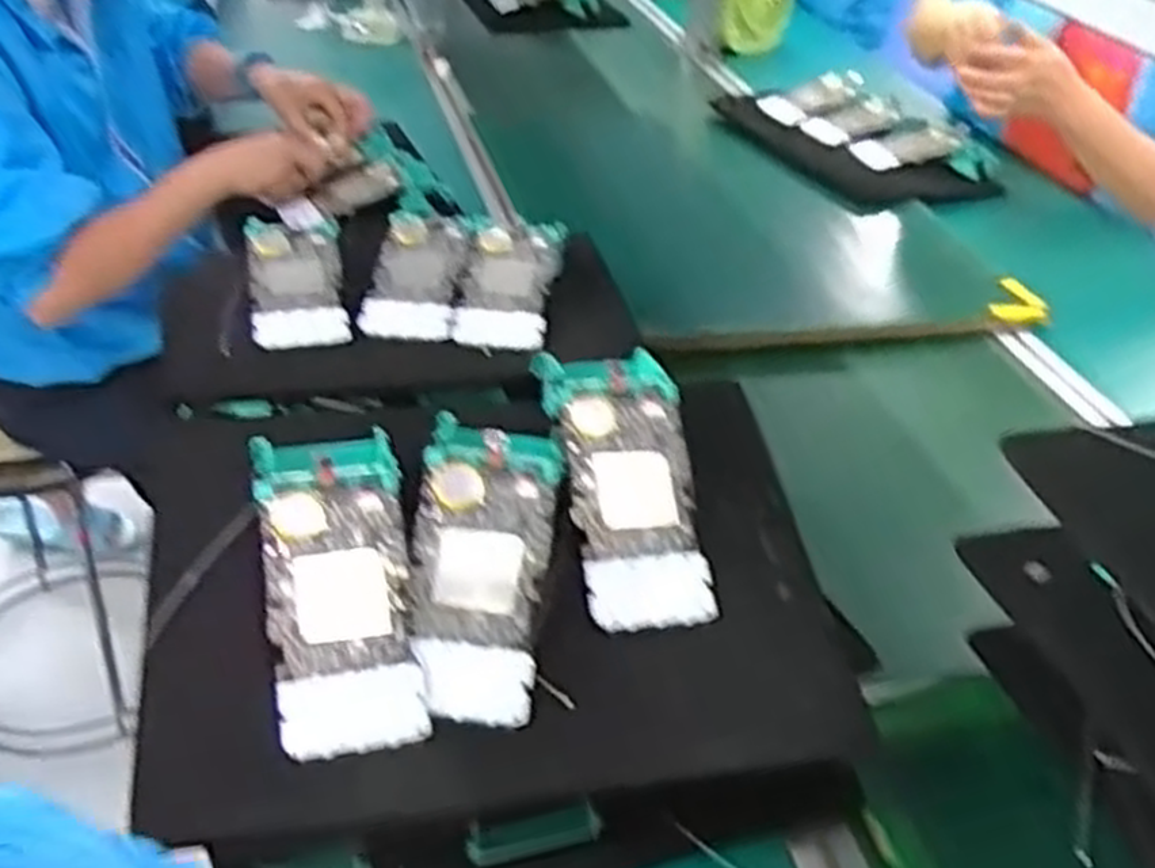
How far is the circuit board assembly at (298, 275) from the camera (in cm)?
87.0
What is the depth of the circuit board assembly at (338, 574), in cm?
54.4
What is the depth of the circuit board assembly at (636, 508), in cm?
60.1
